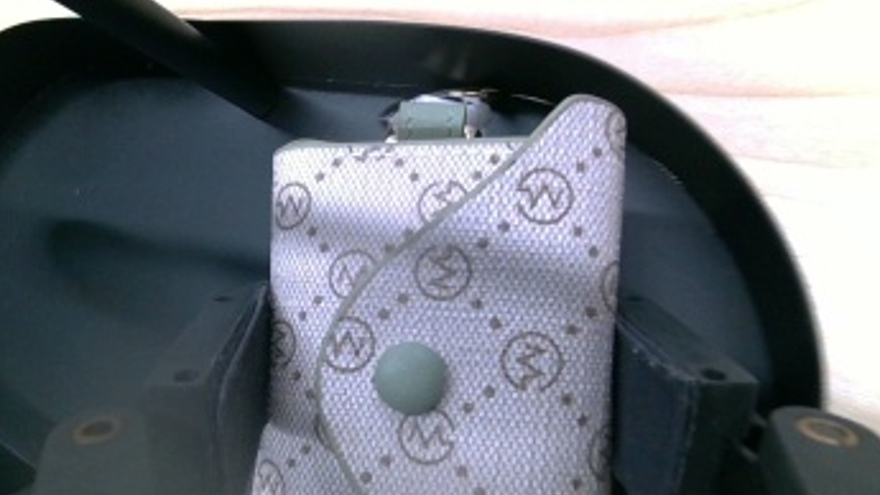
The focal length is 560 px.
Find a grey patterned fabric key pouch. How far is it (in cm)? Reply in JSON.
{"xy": [429, 478], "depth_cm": 8.3}
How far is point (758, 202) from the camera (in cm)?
8.9
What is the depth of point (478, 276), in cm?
8.2
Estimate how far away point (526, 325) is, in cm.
8.1
